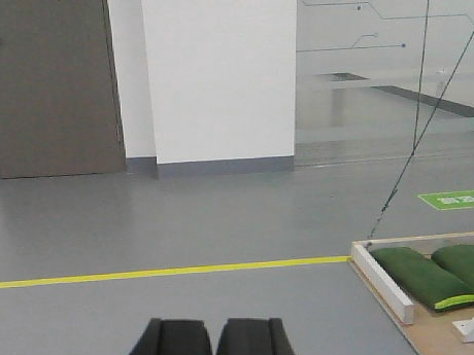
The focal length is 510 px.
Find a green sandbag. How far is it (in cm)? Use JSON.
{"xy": [428, 282], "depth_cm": 177.7}
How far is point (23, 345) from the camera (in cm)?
171.2
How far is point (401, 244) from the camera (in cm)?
211.6
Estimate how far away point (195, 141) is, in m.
3.362
